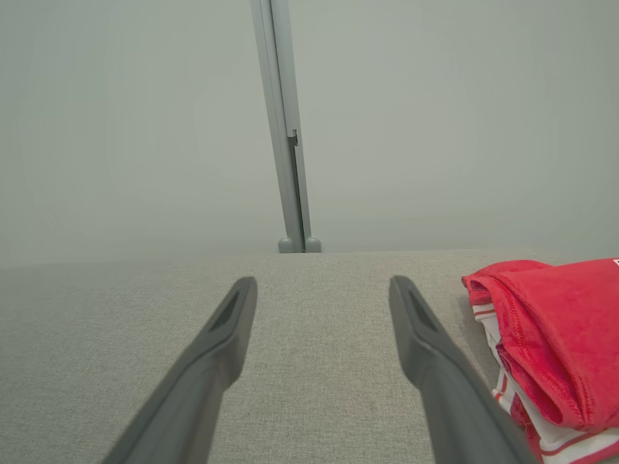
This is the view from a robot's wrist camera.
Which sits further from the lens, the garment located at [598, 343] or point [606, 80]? Point [606, 80] is the more distant one.
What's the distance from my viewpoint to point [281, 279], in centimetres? 44.5 centimetres from the camera.
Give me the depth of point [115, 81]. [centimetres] 75.3 centimetres, roughly.
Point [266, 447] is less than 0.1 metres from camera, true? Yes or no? No
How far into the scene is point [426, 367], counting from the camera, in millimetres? Point [426, 367] sits about 76 millimetres away.
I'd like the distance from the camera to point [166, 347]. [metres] It's about 0.337 metres away.
